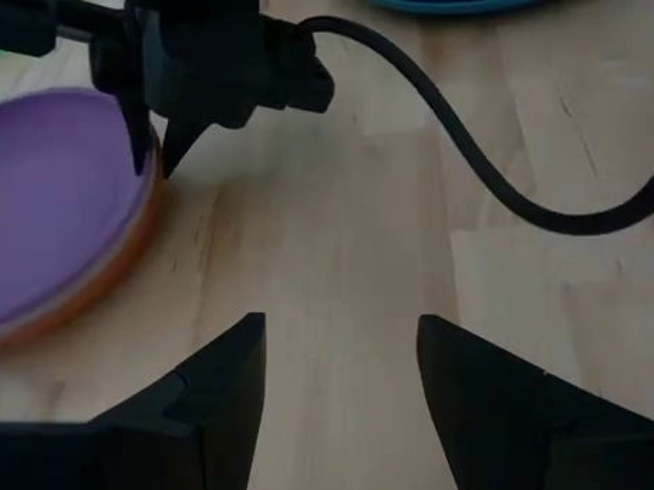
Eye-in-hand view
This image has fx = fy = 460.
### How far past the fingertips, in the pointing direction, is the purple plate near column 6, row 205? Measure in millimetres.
197 mm

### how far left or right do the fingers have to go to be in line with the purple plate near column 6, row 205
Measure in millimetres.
209 mm left

